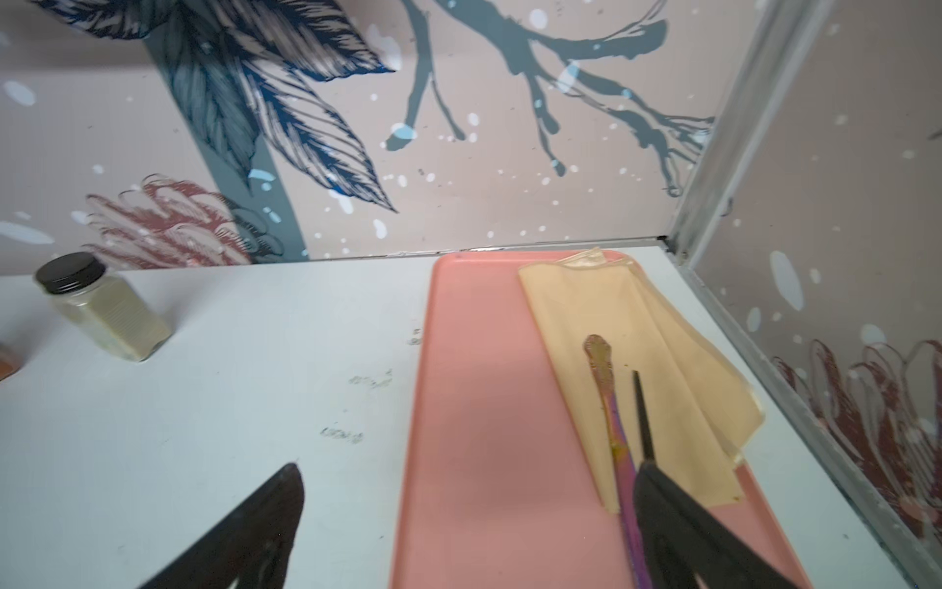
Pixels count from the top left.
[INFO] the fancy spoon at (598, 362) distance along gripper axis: 0.206 m
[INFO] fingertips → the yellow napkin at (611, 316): 0.321 m
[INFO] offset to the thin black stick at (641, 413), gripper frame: 0.152 m to the right, then 0.134 m down, then 0.156 m forward
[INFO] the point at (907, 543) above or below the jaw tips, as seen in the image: below
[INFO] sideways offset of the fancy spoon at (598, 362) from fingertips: 0.128 m to the right
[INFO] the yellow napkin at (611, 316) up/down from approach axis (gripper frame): 0.102 m down
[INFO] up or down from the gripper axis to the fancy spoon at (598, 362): down
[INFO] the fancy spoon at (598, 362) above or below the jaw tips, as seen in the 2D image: above
